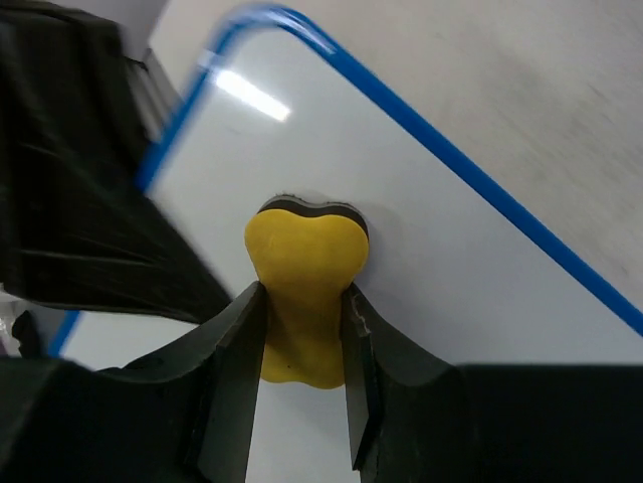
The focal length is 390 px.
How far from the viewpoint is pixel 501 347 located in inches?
6.06

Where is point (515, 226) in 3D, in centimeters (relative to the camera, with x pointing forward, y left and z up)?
(13.2, -6.6, 0.7)

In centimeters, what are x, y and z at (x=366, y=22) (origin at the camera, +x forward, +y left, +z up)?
(30.1, -3.4, 17.3)

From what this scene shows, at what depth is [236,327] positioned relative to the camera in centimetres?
10.1

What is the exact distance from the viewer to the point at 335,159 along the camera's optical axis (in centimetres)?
12.9

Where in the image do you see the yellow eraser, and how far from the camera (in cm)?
(303,288), 13.3 cm

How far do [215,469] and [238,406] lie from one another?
0.068 ft

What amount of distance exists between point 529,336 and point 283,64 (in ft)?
0.430

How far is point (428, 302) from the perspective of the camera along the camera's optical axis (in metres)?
0.150

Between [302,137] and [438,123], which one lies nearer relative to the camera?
[302,137]

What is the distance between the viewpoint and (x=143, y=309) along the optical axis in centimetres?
15.8

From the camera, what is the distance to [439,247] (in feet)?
0.456

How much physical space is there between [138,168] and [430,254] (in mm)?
112

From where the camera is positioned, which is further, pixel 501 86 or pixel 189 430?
pixel 501 86

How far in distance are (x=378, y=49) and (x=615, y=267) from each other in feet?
0.703

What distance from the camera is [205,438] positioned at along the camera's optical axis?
7.2 cm

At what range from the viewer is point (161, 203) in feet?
0.480

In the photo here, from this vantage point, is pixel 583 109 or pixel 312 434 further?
pixel 583 109
